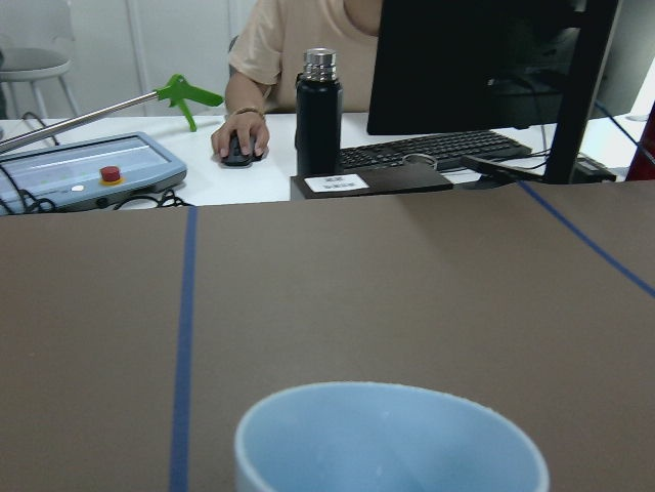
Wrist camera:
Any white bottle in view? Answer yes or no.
No.

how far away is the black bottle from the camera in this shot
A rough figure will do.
Looks like 63 centimeters.

